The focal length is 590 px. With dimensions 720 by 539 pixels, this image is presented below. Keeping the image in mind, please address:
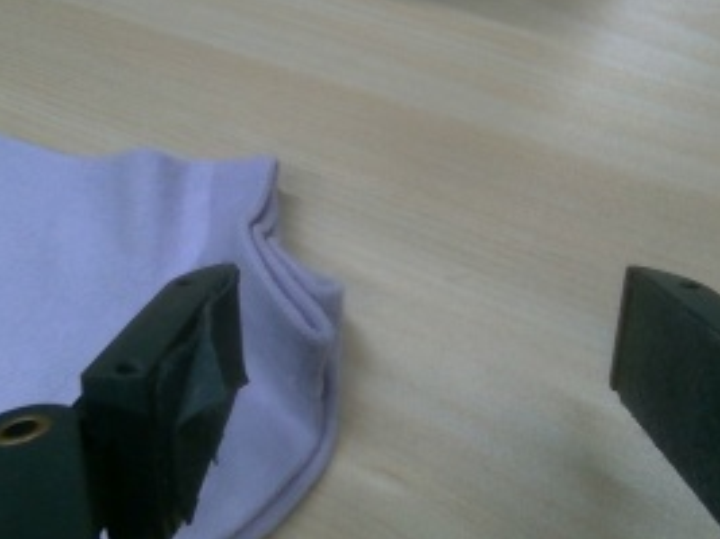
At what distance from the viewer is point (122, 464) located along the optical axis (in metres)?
0.068

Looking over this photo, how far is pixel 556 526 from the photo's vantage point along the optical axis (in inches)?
4.75

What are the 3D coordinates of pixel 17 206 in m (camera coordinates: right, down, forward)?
(-0.108, -0.020, 0.185)

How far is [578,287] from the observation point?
14.4cm

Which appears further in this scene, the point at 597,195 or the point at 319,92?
the point at 319,92

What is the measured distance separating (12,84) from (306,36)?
111 millimetres

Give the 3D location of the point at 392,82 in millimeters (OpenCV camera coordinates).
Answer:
(10, -59, 184)

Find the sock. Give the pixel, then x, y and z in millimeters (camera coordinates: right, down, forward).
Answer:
(6, 273), at (-104, 1, 173)

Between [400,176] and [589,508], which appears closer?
[589,508]

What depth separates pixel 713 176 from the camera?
0.500ft

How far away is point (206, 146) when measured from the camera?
0.184 metres

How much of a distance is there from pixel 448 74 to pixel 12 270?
0.144 m

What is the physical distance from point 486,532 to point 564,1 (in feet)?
0.535

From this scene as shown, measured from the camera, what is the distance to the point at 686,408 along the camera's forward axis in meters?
0.081

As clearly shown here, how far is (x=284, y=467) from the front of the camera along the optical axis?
13.3 centimetres

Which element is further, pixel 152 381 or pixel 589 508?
pixel 589 508

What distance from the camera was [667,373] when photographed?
86mm

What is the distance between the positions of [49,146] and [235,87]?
65mm
